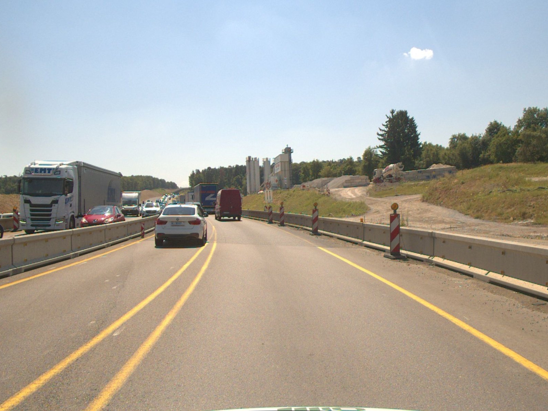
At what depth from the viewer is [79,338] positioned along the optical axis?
6.62 m

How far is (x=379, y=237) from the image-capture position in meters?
18.2

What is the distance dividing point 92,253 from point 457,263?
12.0 m

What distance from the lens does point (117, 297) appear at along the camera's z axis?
30.9ft

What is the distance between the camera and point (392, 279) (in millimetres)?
11019

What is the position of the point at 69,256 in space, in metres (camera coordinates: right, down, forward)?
(-5.92, 1.40, 16.24)

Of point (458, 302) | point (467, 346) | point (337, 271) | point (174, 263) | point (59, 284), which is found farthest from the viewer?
point (174, 263)

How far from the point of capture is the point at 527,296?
888 centimetres

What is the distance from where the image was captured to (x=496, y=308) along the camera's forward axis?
795cm

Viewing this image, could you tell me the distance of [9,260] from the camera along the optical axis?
1254cm

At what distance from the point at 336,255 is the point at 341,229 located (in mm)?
7078

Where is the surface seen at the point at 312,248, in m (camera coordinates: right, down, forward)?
(1.32, 1.40, 18.77)

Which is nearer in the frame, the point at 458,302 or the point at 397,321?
the point at 397,321

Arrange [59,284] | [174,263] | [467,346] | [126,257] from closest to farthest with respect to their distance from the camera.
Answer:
[467,346] → [59,284] → [174,263] → [126,257]

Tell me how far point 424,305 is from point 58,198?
1068 inches

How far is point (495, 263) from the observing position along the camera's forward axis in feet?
34.5

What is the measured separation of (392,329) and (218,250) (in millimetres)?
12229

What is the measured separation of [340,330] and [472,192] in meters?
48.5

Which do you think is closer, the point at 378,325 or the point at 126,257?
the point at 378,325

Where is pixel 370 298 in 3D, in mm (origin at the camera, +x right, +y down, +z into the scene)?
(1550, 1434, 8890)

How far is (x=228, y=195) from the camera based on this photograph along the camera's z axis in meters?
47.1

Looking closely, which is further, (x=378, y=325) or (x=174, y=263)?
(x=174, y=263)

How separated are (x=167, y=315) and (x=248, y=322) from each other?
1258 millimetres
